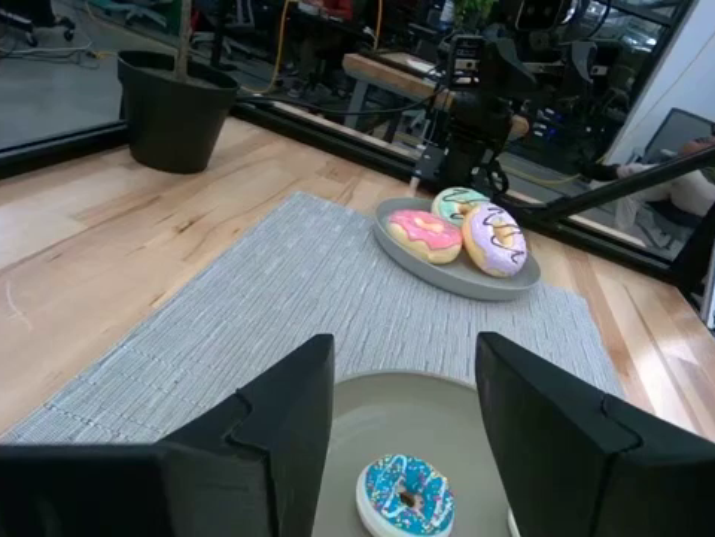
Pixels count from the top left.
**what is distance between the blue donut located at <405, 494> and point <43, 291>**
The actual distance between the blue donut located at <405, 494> and point <43, 291> is close to 25.7 cm.

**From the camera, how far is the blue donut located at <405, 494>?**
The z-distance from the camera to the blue donut located at <405, 494> is 23.5 cm.

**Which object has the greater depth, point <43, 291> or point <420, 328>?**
Out of point <43, 291> and point <420, 328>, the one further from the camera is point <420, 328>.

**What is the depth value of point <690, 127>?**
The distance between the lens and point <690, 127> is 379.9 cm.

